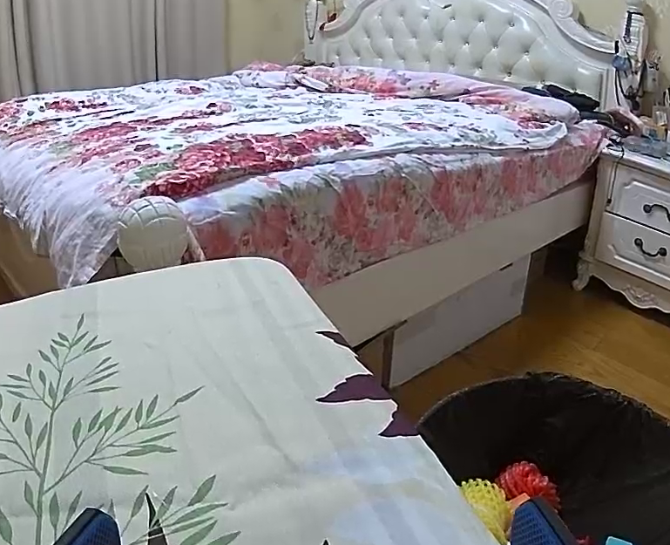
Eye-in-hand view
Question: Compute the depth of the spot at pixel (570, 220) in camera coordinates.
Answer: Roughly 68.2 inches

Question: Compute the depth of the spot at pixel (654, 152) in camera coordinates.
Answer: Roughly 65.2 inches

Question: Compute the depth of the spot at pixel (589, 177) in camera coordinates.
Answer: Roughly 68.4 inches

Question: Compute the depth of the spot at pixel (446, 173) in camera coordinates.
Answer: Roughly 43.6 inches

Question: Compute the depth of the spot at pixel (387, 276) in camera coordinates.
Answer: Roughly 42.5 inches

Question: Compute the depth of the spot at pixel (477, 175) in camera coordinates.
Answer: Roughly 47.3 inches

